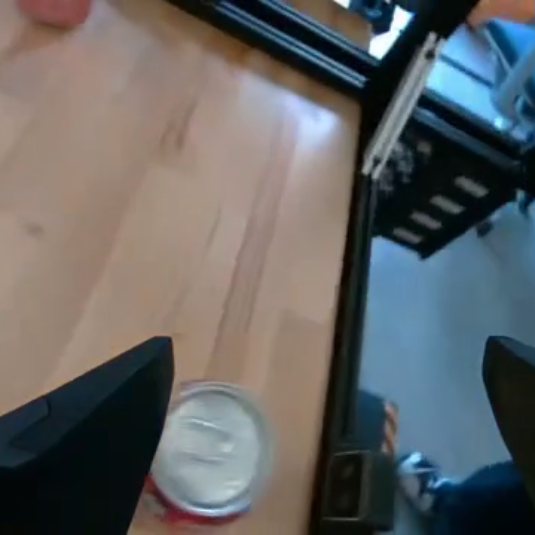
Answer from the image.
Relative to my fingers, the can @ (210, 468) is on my left.
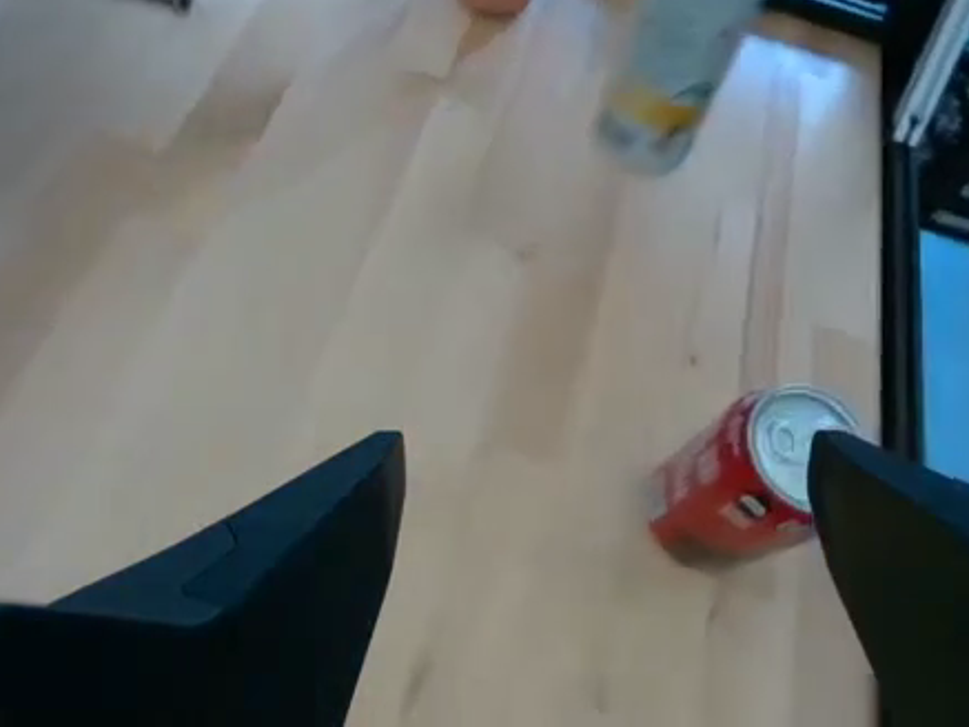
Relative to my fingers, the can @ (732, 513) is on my right.
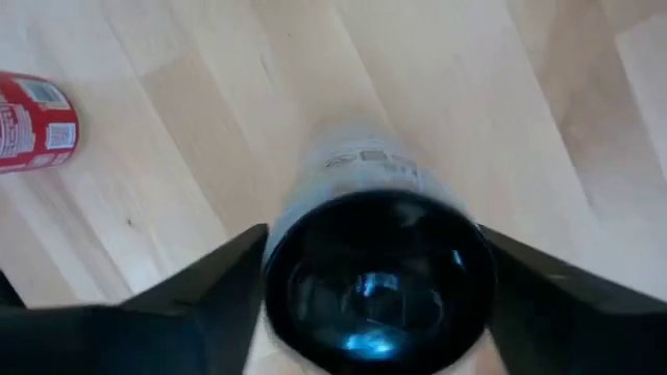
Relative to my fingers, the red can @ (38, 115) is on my left.
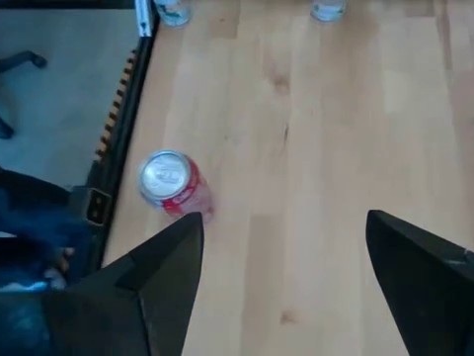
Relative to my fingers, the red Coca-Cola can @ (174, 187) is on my left.
